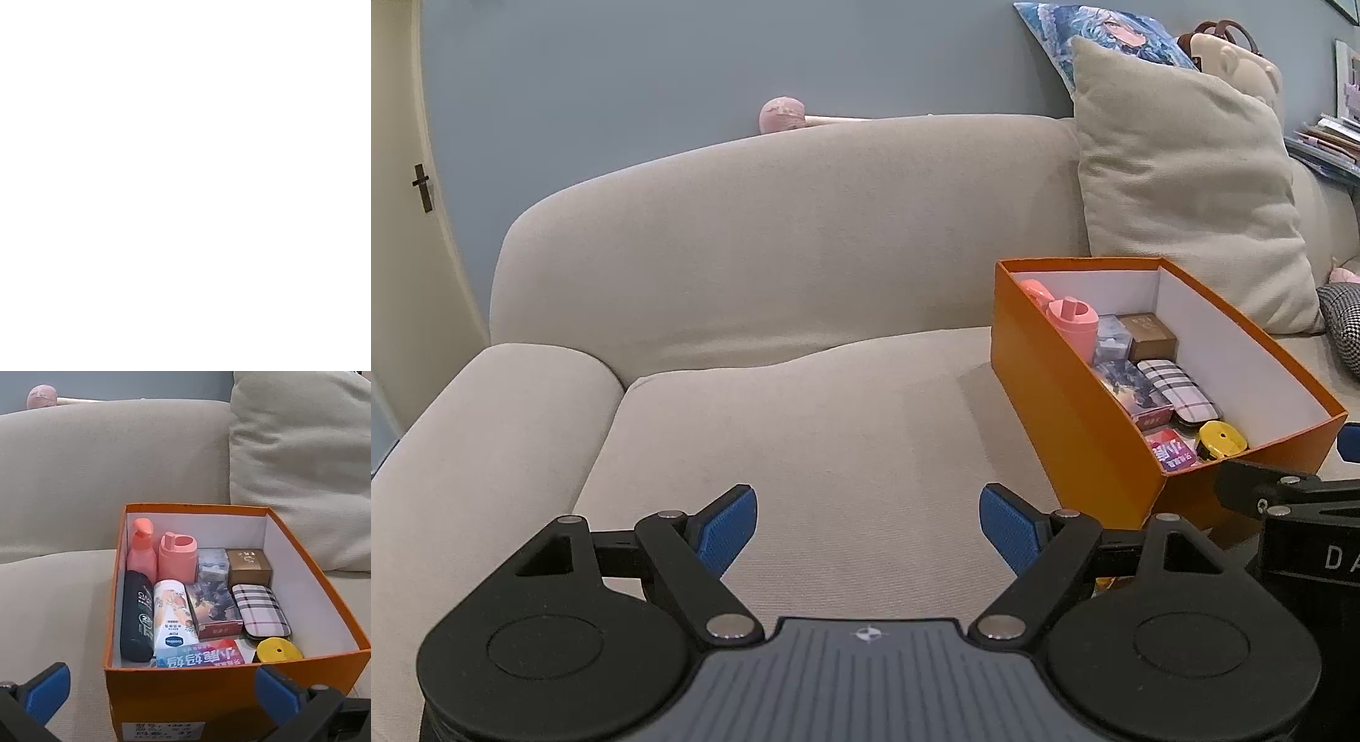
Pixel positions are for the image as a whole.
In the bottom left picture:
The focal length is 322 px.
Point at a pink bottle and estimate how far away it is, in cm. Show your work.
Location: (142, 553)
Edges: (141, 518), (141, 573)
Size in pixels = 573 - 518 = 55 px
True size: about 7.3 cm
Distance from the camera = focal length * true size / size in pixels = 322 * 7.3 / 55 = 42.7 cm
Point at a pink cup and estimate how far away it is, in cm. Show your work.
Location: (176, 556)
Edges: (157, 556), (197, 559)
Size in pixels = sqrt((197 - 157)^2 + (559 - 556)^2) = 40 px
True size: about 5.3 cm
Distance from the camera = focal length * true size / size in pixels = 322 * 5.3 / 40 = 42.7 cm
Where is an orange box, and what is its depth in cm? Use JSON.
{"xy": [213, 702], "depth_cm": 22.8}
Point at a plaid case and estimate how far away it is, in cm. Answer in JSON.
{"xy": [261, 609], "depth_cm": 39.7}
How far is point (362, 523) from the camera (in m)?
0.467
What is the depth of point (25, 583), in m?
0.480
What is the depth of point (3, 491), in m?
0.540
